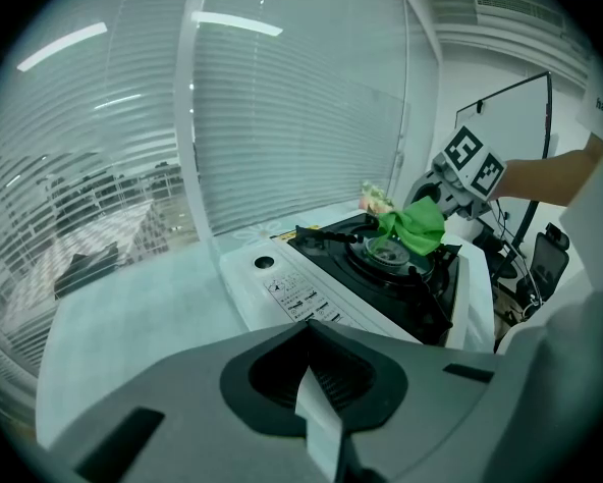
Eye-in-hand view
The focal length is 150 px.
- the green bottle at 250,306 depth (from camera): Can't see any green bottle
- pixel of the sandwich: Not in this picture
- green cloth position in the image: 417,226
